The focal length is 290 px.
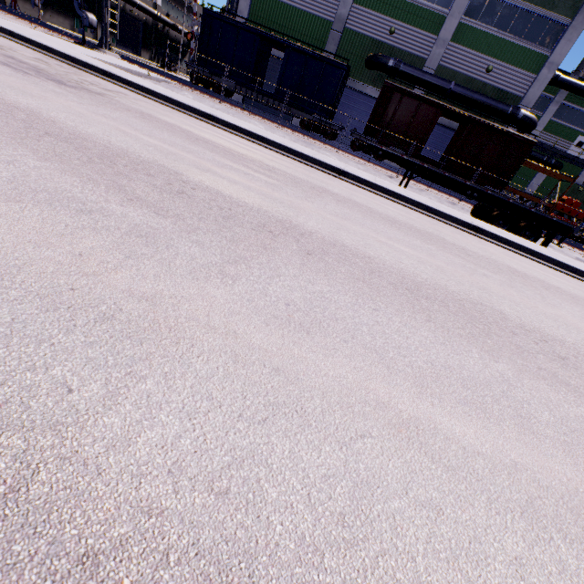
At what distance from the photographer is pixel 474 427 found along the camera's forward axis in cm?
193

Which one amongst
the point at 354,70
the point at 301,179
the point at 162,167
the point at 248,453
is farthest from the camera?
the point at 354,70

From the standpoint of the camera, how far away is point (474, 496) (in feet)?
4.91

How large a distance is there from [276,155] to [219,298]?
8435 millimetres

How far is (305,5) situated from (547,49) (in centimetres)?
1843

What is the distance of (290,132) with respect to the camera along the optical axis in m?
18.9

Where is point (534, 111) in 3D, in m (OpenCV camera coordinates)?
(29.04, -21.60, 35.00)

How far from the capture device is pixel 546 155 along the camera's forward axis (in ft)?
114

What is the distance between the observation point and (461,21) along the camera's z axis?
71.2 ft

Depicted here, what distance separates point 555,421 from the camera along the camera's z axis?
7.60 ft

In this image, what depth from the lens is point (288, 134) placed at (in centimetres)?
1816

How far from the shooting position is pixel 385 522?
1245 millimetres

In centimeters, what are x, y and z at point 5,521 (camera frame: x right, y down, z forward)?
(-86, 69, 88)

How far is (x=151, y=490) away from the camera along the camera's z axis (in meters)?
1.06

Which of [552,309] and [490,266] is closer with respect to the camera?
[552,309]

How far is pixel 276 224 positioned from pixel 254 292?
1.82m

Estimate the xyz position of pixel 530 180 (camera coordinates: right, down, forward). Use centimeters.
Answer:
(2572, -1205, 3147)

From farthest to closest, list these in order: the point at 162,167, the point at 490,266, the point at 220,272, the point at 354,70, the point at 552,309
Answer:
the point at 354,70 → the point at 490,266 → the point at 552,309 → the point at 162,167 → the point at 220,272

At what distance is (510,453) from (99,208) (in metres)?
3.67

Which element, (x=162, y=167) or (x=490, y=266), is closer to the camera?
(x=162, y=167)

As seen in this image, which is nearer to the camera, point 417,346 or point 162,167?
point 417,346

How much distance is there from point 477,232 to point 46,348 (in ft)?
38.0

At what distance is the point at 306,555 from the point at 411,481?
0.67 metres
